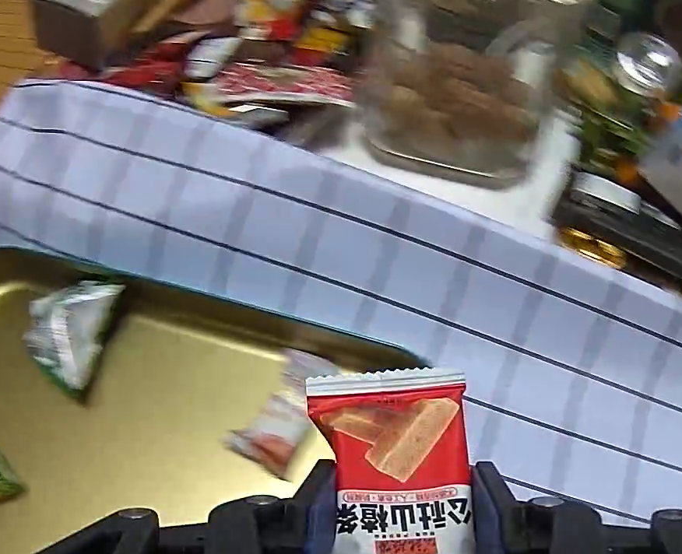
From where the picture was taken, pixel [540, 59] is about 298 mm away.
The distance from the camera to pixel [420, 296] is 305 mm.
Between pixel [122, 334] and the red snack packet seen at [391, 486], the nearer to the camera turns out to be the red snack packet seen at [391, 486].
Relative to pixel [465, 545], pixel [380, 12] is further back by 183 mm.
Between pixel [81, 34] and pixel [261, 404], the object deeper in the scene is pixel [81, 34].
